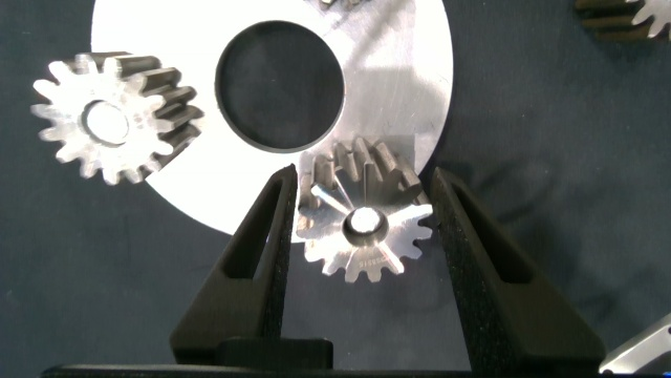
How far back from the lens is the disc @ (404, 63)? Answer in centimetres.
13.6 cm

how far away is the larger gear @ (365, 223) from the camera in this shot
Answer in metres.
0.121 m

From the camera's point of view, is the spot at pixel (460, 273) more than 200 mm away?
Nope

